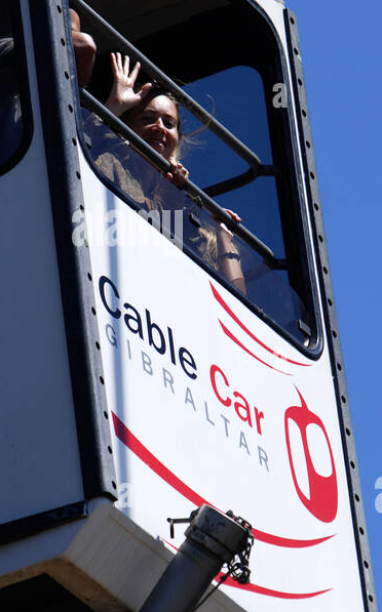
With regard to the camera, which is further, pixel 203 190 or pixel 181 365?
pixel 203 190

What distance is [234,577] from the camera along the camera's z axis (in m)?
6.39

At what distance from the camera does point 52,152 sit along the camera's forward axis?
6406 millimetres

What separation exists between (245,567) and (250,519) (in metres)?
0.49

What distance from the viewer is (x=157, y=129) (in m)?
7.56

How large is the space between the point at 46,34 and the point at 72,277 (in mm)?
867

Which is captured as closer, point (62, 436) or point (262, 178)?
point (62, 436)

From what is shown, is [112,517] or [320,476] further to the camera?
[320,476]

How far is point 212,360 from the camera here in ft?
22.8

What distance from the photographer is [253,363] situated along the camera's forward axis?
23.8ft

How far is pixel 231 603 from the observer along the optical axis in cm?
653

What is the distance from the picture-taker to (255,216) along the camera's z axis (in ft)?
26.4

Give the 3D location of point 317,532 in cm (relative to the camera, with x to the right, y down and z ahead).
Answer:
(43, 78, 726)

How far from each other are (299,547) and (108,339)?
124 cm

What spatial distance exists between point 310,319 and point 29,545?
2.21 meters

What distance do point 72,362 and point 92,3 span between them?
9.47 ft

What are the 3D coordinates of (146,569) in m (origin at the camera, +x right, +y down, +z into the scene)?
(-0.13, 0.77, 6.18)

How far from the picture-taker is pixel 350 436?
25.6 feet

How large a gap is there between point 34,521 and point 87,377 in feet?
1.44

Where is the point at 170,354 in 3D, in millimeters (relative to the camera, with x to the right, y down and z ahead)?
(-63, 153, 6672)

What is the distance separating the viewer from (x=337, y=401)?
7838mm
